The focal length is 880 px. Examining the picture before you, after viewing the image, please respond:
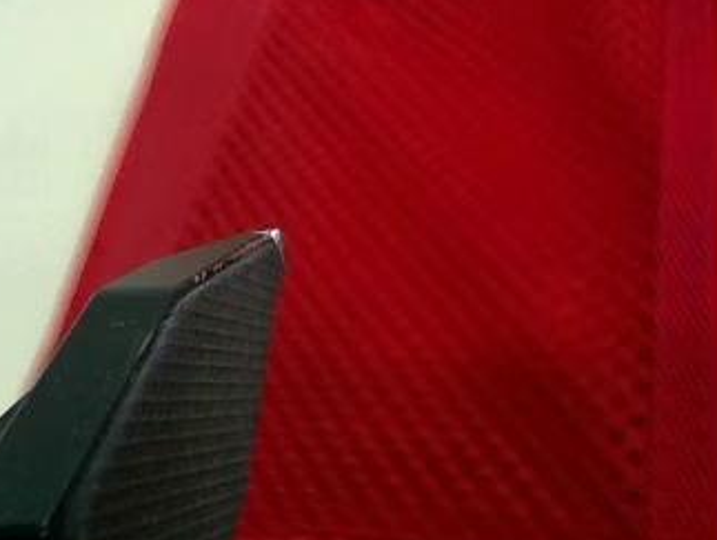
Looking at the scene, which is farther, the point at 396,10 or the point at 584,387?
the point at 396,10

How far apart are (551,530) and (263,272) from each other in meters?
0.056

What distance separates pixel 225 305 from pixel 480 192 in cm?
8.3

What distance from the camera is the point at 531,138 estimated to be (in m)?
0.163

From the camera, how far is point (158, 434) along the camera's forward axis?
2.83 inches

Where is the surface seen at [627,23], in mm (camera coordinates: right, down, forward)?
(53, -48, 163)

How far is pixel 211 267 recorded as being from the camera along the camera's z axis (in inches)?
3.46

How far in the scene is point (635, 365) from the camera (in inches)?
5.03

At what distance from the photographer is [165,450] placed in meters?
0.073

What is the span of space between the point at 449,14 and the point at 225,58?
0.062 m

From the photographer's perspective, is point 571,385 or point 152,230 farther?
point 152,230

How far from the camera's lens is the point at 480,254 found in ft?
0.498

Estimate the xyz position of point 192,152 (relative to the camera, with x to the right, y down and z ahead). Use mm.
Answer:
(-39, -28, 212)

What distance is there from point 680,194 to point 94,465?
10.5cm

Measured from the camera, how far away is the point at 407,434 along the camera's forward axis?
0.139 metres

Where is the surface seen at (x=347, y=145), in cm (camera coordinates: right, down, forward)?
(-0.2, -2.6, 18.5)

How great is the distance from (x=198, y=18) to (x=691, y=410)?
175 mm

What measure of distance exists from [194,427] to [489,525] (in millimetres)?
63

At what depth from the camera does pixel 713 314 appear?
123mm

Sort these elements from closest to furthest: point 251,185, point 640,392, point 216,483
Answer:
point 216,483 < point 640,392 < point 251,185

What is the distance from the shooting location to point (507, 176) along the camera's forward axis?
16.1 centimetres

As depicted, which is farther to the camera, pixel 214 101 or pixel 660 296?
pixel 214 101

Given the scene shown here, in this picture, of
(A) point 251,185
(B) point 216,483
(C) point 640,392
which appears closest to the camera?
(B) point 216,483
